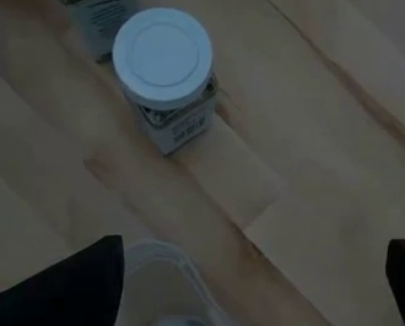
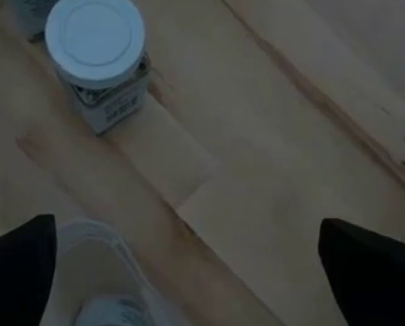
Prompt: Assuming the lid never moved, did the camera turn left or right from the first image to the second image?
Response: Right

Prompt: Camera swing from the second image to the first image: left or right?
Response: Left

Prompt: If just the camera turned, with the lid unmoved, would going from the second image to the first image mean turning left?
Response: Yes

